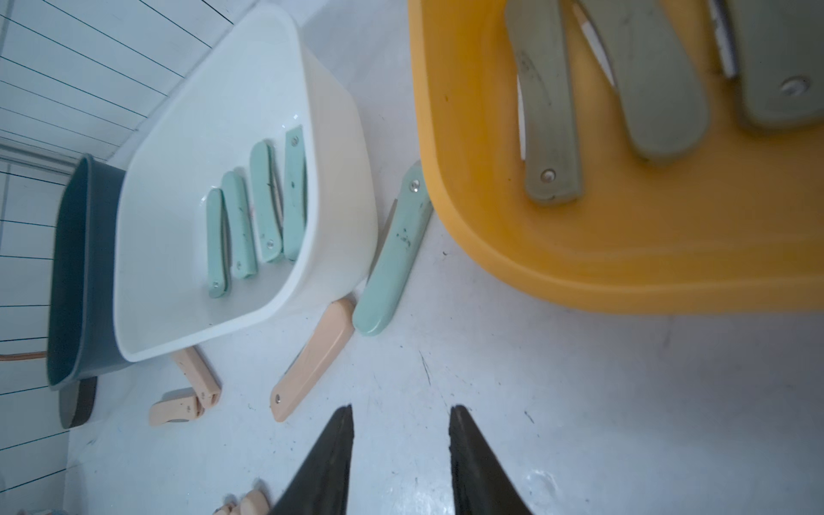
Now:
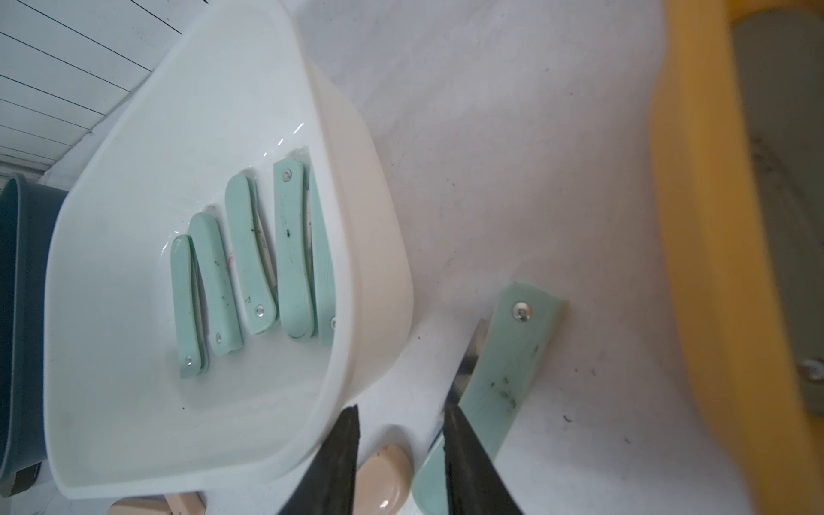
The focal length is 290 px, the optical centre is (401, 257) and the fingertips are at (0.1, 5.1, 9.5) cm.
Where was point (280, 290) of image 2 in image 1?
[285, 229]
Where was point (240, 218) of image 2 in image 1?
[259, 175]
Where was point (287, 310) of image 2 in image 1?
[289, 243]
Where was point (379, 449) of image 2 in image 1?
[334, 302]
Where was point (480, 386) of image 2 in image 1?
[391, 238]
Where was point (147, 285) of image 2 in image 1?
[189, 229]
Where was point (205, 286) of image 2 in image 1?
[231, 227]
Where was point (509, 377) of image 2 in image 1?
[406, 227]
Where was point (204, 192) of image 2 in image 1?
[234, 156]
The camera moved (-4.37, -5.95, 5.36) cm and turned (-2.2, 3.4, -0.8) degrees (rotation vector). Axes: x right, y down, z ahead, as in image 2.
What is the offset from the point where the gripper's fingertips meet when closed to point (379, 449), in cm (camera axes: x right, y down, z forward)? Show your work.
Same point in image 1: (334, 302)
Lens distortion: small
Without the rotation = (334, 302) rotated by (2.2, -3.4, 0.8) degrees = (315, 290)
Parallax in y = 290 - 449 = -159 px
Pixels from centre = 290 - 257 = 33 px
Depth = (focal length * move down - pixels from centre * move ahead) / parallax = (290 * (-5.95) - 33 * 5.36) / (-159) = (-1725.5 - 176.88) / (-159) = -1902.38 / (-159) = 12.0 cm
Right of the camera: about -0.9 cm
Down from the camera: about 7.4 cm
From the fingertips = (right, down, depth) - fingertips = (-0.9, 7.4, 12.0) - (0.1, 5.1, 9.5) = (-1.0, 2.3, 2.5) cm
Between the fingers? no
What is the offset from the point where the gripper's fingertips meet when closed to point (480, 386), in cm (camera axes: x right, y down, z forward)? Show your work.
Same point in image 1: (391, 238)
Lens distortion: small
Without the rotation = (391, 238) rotated by (2.2, -3.4, 0.8) degrees = (374, 226)
Parallax in y = 226 - 386 = -160 px
Pixels from centre = 226 - 257 = -31 px
Depth = (focal length * move down - pixels from centre * move ahead) / parallax = (290 * (-5.95) - (-31) * 5.36) / (-160) = (-1725.5 - (-166.16)) / (-160) = -1559.34 / (-160) = 9.7 cm
Right of the camera: about 2.7 cm
Down from the camera: about 4.1 cm
From the fingertips = (right, down, depth) - fingertips = (2.7, 4.1, 9.7) - (0.1, 5.1, 9.5) = (2.6, -1.0, 0.2) cm
Between the fingers? maybe
